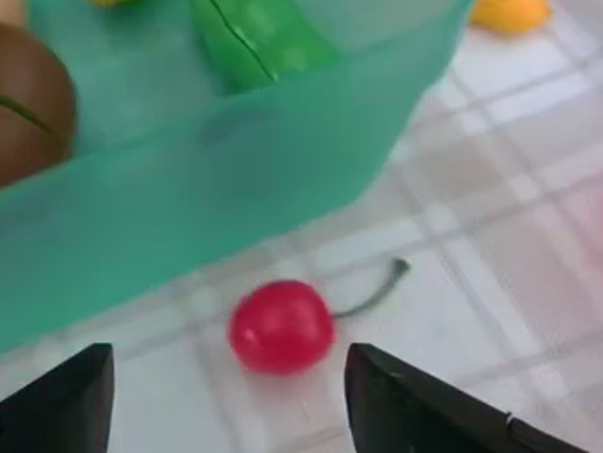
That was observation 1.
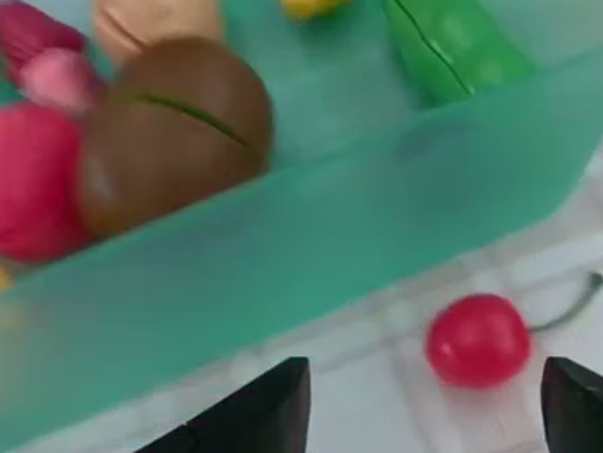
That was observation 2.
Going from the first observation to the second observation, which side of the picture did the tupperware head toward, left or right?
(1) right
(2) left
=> (1) right
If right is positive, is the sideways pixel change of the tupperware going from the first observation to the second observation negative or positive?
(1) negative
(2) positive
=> (2) positive
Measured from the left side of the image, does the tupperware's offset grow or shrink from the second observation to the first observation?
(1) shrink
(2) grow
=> (1) shrink
